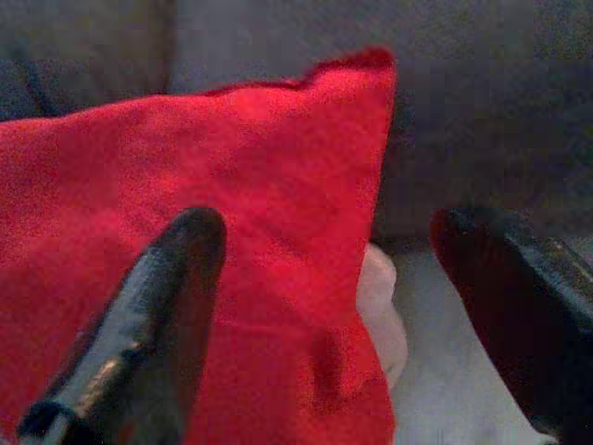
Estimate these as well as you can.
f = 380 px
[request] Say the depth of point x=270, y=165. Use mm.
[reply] 172
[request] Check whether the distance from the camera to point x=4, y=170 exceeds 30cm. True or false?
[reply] False
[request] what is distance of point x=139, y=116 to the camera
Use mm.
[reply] 169
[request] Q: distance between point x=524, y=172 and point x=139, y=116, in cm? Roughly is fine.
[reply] 23
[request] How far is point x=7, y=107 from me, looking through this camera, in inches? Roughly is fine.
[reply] 7
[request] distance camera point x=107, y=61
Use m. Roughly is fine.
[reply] 0.22
